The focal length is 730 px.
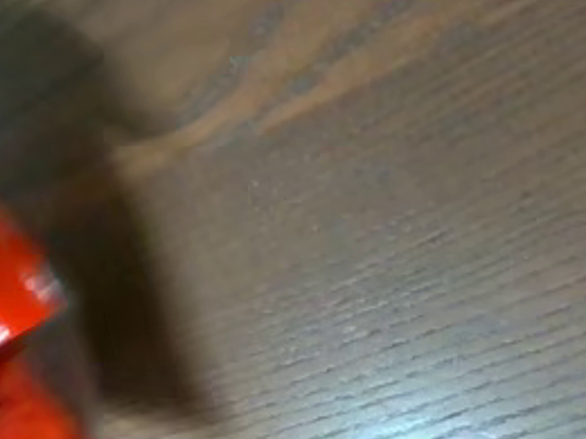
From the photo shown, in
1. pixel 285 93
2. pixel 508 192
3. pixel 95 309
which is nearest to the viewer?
pixel 508 192

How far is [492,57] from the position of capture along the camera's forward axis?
0.715 ft

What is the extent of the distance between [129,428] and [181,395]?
2.8 cm

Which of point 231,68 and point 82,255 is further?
point 82,255

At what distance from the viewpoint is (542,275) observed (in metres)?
0.22

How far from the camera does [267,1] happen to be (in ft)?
0.78

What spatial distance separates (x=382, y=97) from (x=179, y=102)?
7.0cm

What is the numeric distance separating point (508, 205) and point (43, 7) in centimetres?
17.8

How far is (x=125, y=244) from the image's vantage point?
264 mm

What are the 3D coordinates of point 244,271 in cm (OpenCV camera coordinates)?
(-1.7, 1.8, 24.9)

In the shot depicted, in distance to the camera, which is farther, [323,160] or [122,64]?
[122,64]

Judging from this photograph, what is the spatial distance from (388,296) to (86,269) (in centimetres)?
11.4

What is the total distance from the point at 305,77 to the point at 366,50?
0.068 ft

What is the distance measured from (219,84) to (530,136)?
10.0 cm

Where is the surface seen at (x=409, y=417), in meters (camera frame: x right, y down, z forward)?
(0.037, 0.063, 0.234)

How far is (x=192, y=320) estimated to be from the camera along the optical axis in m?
0.26

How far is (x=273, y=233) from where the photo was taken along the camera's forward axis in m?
0.24

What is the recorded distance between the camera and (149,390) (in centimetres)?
26.5

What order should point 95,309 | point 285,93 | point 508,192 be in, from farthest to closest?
point 95,309 → point 285,93 → point 508,192

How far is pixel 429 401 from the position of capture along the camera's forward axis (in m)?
0.23

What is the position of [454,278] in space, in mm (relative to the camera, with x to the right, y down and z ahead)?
(48, 18, 226)

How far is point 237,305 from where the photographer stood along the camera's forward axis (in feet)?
0.82

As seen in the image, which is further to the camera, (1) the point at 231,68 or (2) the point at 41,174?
(2) the point at 41,174
